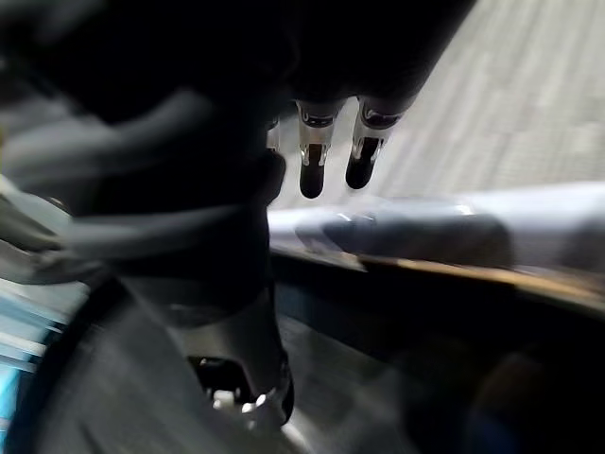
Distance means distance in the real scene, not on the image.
Between the spot at pixel (547, 235) and the spot at pixel (439, 124), the distance is 79.3 centimetres.
The depth at the spot at pixel (461, 105) is 80.3 centimetres.
Measured from the camera, the spot at pixel (457, 142) is 74.4 centimetres away.
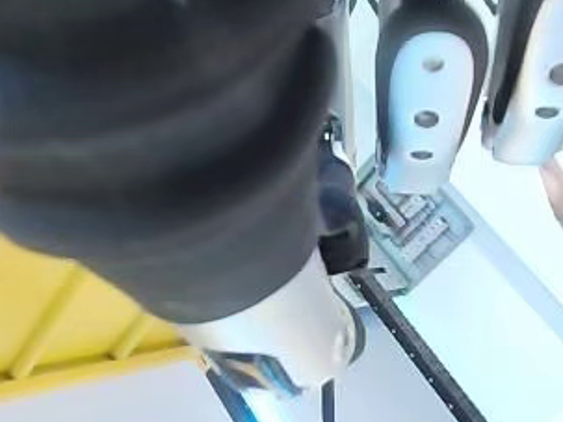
Between the spot at pixel (536, 25) and the spot at pixel (478, 19), the distance is 1.2 centimetres.
The depth at the spot at pixel (242, 272) is 18.1 centimetres.
Measured from the camera, the spot at pixel (536, 25) is 9.2 centimetres away.
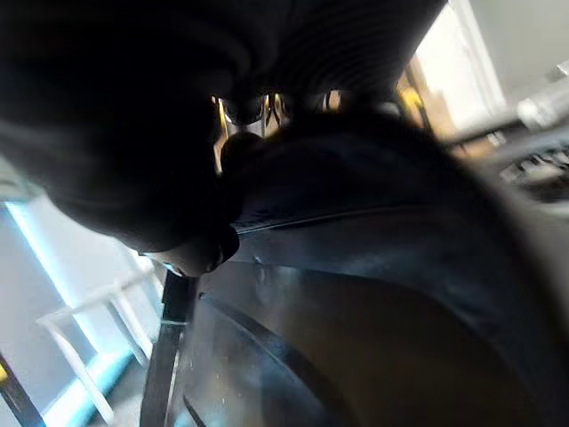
Between the spot at pixel (436, 161) and the spot at pixel (291, 312), the distance is 7.5 centimetres.
The depth at the spot at pixel (350, 234) is 9.3 centimetres.
Measured from the camera, the spot at pixel (340, 347) is 9.3 centimetres away.
